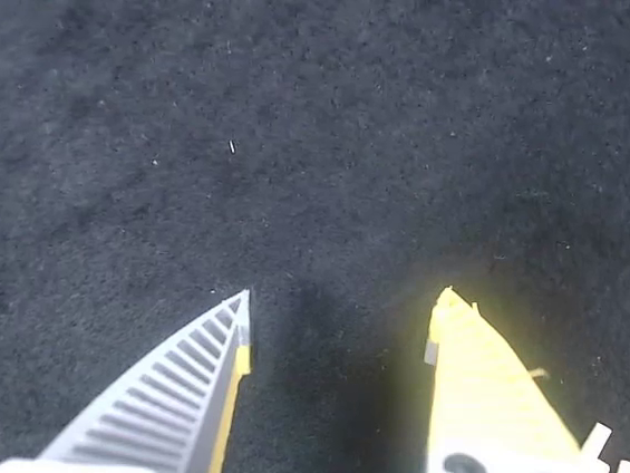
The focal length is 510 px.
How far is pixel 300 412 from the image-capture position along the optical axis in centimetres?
15.1

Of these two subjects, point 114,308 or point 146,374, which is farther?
point 114,308

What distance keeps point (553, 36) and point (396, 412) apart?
0.399ft

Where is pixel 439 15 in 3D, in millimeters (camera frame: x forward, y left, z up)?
(147, -36, 64)

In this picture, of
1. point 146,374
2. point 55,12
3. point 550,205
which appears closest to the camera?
point 146,374

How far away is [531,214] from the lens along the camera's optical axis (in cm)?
15.6

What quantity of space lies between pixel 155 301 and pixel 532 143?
0.396 ft

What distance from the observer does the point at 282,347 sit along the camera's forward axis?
14.9 centimetres

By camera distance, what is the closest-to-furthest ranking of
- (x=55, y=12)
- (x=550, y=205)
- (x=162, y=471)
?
(x=162, y=471) < (x=55, y=12) < (x=550, y=205)

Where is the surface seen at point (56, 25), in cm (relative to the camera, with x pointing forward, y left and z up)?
(13.5, 6.9, 5.7)

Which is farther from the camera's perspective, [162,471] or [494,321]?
[494,321]

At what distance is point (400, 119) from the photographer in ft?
0.486

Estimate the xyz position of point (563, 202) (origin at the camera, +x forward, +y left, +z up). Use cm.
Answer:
(15.7, -7.6, 1.0)

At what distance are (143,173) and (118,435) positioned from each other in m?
0.079

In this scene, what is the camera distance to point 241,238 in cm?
14.6

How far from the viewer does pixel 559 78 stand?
15.3 cm

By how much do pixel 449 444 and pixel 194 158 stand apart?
100 mm

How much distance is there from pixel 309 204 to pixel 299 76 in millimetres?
36

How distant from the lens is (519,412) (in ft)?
0.280

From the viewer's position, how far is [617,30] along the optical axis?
154mm

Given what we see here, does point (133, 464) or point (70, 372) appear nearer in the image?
point (133, 464)

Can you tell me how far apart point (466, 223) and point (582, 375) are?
62mm

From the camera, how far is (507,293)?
157mm
